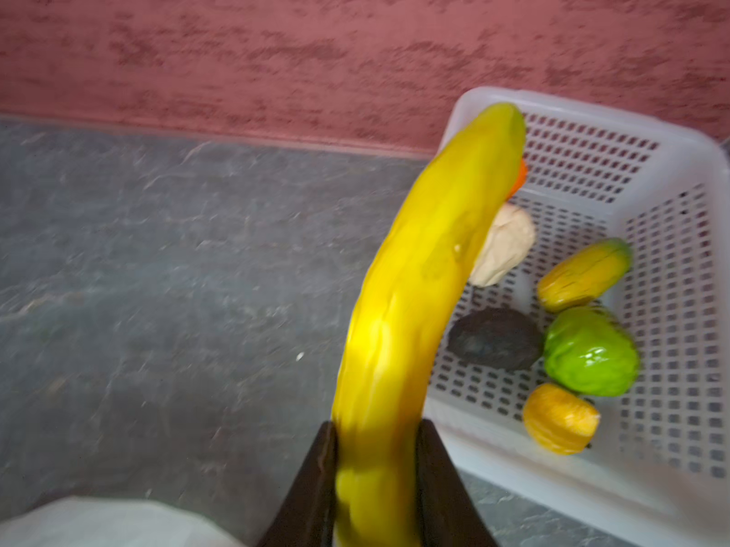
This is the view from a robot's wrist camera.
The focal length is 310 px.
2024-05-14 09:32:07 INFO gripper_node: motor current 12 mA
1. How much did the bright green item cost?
I can't tell its price from the photo.
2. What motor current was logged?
12 mA
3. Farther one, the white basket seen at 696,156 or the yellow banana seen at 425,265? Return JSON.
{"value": "white basket"}
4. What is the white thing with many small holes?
A plastic basket
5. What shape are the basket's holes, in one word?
Square
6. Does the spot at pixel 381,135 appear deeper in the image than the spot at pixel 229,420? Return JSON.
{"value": true}
